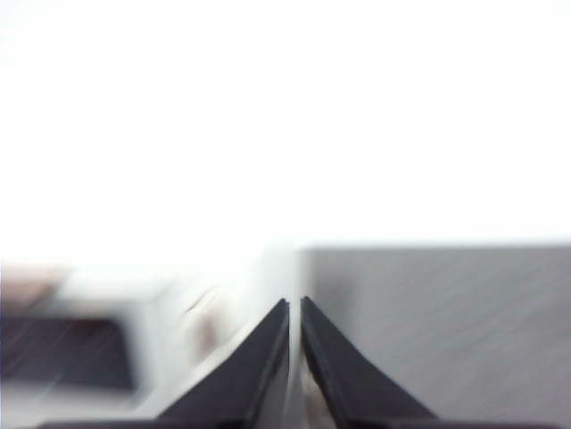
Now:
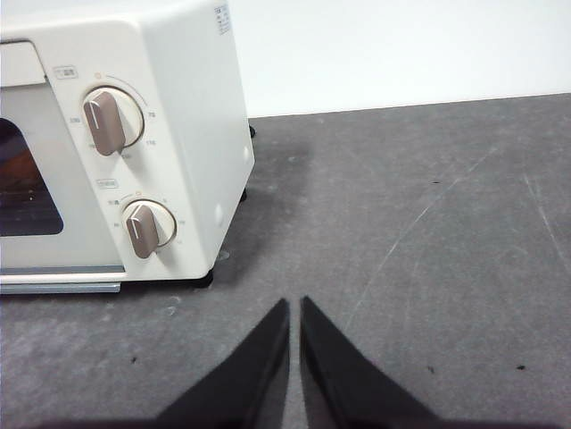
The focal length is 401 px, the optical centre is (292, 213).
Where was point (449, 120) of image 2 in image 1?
[490, 258]
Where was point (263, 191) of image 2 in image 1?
hidden
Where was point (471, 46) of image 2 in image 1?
[510, 190]
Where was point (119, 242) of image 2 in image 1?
hidden
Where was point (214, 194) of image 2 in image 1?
hidden
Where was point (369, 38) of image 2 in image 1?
[414, 177]
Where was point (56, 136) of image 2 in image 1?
[169, 317]
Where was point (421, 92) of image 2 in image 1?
[462, 225]
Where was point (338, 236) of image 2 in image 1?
hidden
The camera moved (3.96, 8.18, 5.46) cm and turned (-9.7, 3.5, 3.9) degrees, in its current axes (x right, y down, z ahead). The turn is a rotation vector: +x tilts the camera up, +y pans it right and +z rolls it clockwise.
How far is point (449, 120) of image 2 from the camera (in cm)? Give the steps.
Same point in image 1: (490, 258)
Lens distortion: small
Corrected for the turn = (490, 258) rotated by (9.7, -3.5, -3.9) degrees = (460, 177)
Shift in y = 177 - 120 = 57 px
Pixels from centre = 177 - 213 = -36 px
Depth = (focal length * move down - pixels from centre * move ahead) / shift = (401 * 8.18 - (-36) * 5.46) / 57 = (3280.18 - (-196.56)) / 57 = 3476.74 / 57 = 61.0 cm
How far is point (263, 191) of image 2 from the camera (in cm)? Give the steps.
Same point in image 1: hidden, so can't triangulate
Estimated depth ~ 47.1 cm
